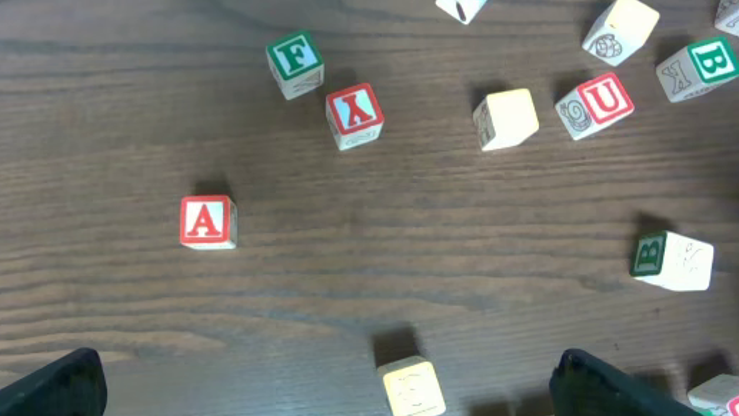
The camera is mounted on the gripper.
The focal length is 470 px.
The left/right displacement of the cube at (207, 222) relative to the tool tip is 7.2 cm to the left.
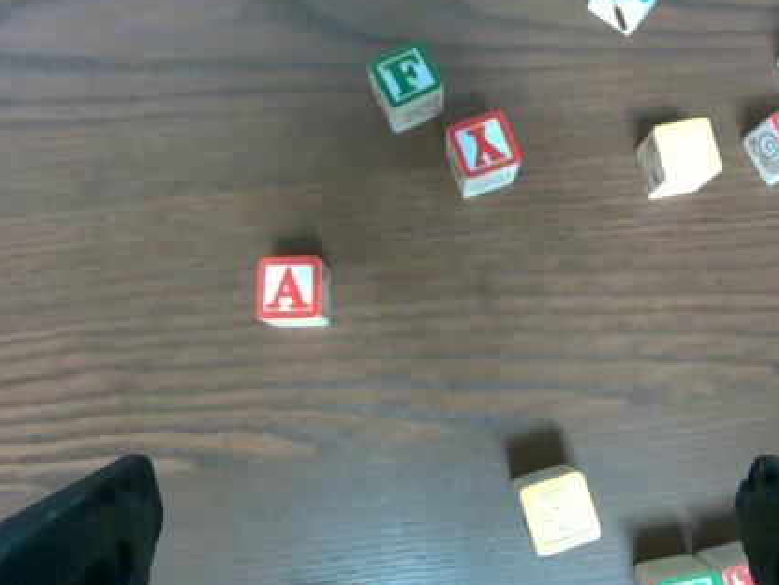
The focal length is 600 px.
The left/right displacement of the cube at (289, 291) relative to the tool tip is 7.3 cm to the left.
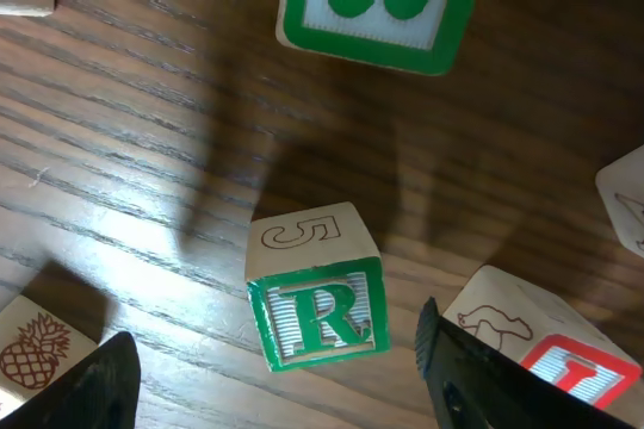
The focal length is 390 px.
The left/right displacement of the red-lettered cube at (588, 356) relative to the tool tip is 7.8 cm to the right.
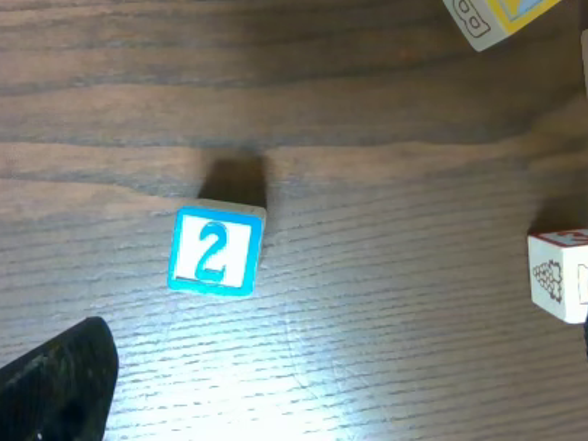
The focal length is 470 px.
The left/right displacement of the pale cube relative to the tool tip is 9.1 cm to the right.
